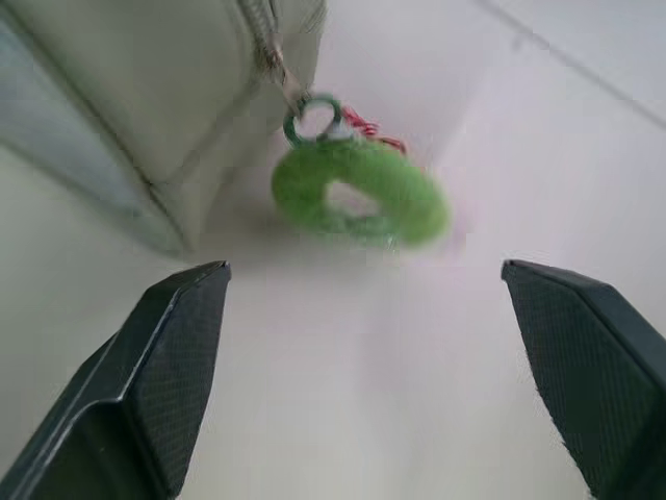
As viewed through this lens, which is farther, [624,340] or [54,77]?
[54,77]

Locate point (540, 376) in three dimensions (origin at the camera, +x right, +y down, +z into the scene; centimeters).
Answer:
(4.4, 2.6, 8.5)

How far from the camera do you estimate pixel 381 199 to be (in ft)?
0.510

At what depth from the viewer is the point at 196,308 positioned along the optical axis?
7.8cm

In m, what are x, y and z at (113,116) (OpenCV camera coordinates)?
(-0.051, -0.032, 0.097)

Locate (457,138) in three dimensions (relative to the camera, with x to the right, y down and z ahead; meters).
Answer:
(0.069, -0.059, 0.216)

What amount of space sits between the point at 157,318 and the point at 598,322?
0.236 ft

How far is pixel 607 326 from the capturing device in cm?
6.5

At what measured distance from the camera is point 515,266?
9.6 cm

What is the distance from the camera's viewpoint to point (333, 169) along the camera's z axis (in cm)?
15.2

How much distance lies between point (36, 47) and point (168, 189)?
0.055 meters

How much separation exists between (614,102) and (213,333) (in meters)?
0.276

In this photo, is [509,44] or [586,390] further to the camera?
[509,44]

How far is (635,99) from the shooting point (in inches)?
9.80

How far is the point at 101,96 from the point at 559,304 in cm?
10.6

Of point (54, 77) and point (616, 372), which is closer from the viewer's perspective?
point (616, 372)

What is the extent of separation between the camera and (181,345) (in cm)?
7.0

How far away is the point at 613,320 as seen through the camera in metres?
0.066

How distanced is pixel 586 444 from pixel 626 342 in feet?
0.067

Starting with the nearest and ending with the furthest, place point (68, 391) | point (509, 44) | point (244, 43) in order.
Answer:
point (68, 391) < point (244, 43) < point (509, 44)

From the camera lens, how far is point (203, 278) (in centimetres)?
8.2

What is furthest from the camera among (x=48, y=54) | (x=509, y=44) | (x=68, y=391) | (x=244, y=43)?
(x=509, y=44)

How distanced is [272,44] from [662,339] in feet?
0.399
